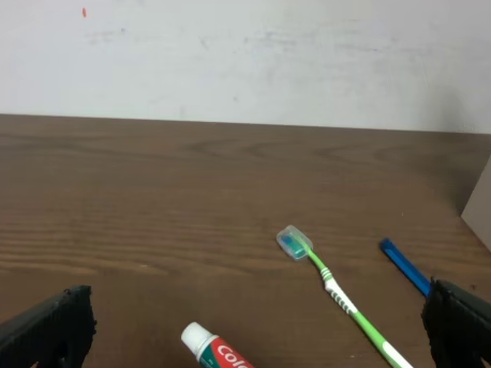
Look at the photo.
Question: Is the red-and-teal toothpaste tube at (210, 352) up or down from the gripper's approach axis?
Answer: Down.

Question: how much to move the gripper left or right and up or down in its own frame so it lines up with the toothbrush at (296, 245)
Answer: Right 1.7in and down 5.5in.

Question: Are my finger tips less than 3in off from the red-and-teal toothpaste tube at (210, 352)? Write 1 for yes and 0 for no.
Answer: 0

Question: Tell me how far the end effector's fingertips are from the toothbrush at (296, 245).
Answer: 10.1in.

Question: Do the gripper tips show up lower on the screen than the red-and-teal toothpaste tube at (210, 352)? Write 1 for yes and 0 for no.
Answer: 0.

